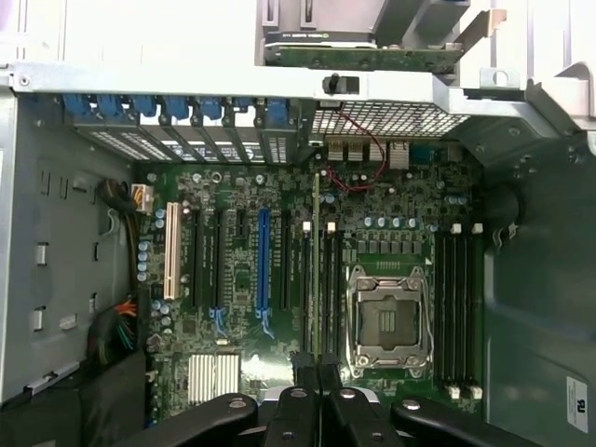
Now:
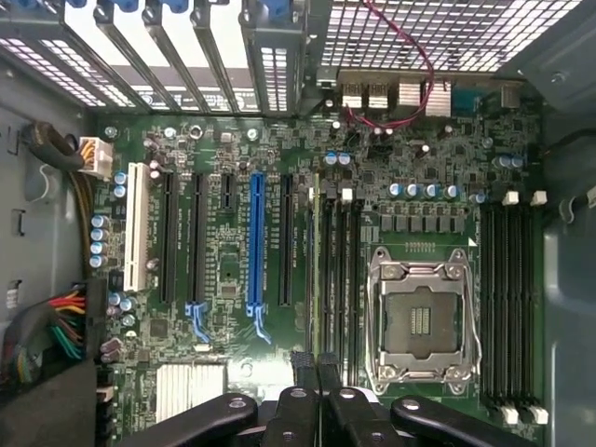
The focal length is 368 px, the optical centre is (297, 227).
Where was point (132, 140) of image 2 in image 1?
[168, 183]
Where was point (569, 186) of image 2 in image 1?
[498, 220]
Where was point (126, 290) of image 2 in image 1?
[165, 298]
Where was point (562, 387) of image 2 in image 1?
[494, 371]
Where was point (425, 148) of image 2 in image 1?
[391, 190]
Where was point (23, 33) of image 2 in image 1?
[110, 130]
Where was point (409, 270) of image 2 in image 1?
[379, 283]
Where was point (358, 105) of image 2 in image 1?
[340, 158]
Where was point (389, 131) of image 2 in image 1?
[364, 177]
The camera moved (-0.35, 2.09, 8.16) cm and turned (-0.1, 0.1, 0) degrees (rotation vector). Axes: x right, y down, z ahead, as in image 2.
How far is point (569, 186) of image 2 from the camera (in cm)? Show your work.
In image 1: (498, 220)
Lens distortion: small
Without the rotation = (498, 220) rotated by (0.1, -0.1, 0) degrees = (497, 219)
Disparity in x = 497 - 569 = -72 px
Pixels from centre = 497 - 297 = 200 px
Depth = (focal length * move right - pixels from centre * move ahead) / disparity = (368 * (-0.35) - 200 * 8.16) / (-72) = (-128.8 - 1632) / (-72) = -1760.8 / (-72) = 24.5 cm
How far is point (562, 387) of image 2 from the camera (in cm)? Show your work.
In image 1: (494, 371)
Lens distortion: small
Without the rotation = (494, 371) rotated by (0.1, -0.1, 0) degrees = (493, 370)
Disparity in x = 493 - 562 = -69 px
Pixels from centre = 493 - 297 = 196 px
Depth = (focal length * move right - pixels from centre * move ahead) / disparity = (368 * (-0.35) - 196 * 8.16) / (-69) = (-128.8 - 1599.36) / (-69) = -1728.16 / (-69) = 25.0 cm
